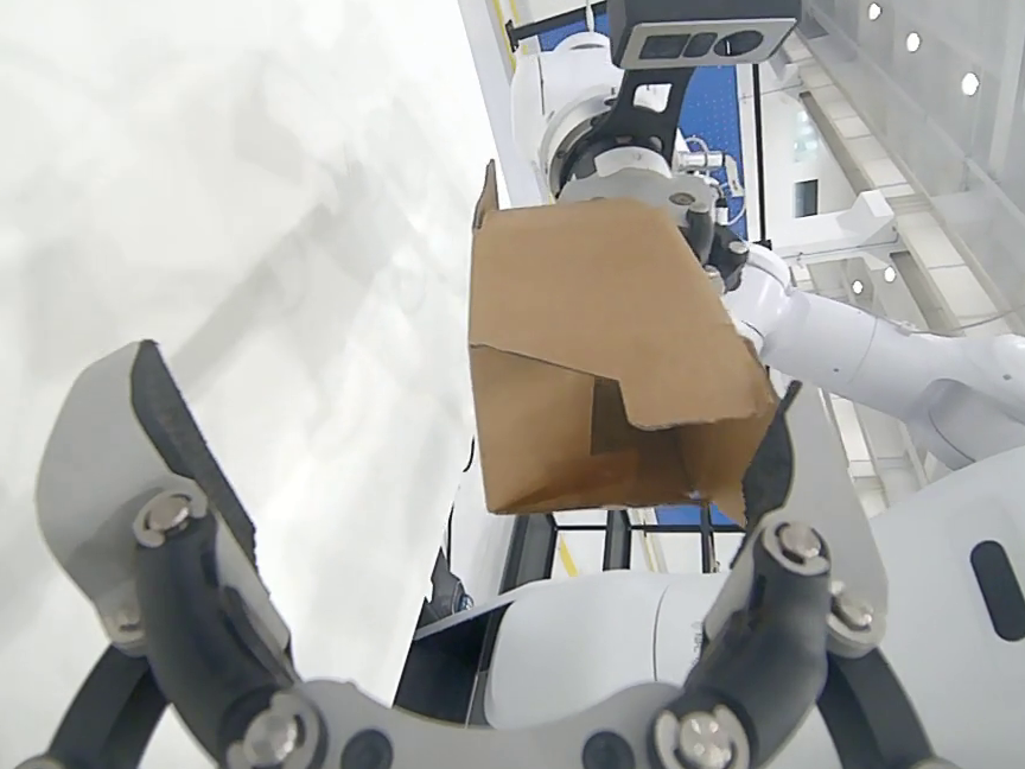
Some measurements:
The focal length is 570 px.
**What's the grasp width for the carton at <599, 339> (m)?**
0.084 meters

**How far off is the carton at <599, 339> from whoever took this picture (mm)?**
Estimated at 167 millimeters.

